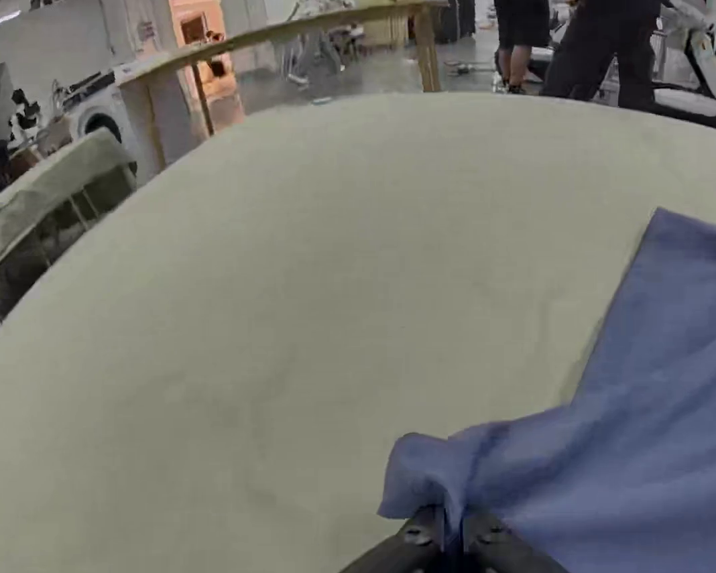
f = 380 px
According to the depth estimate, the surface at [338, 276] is 328 millimeters from the camera.
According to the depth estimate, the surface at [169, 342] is 310 millimeters from the camera.
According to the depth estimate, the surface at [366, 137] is 645 millimeters from the camera.
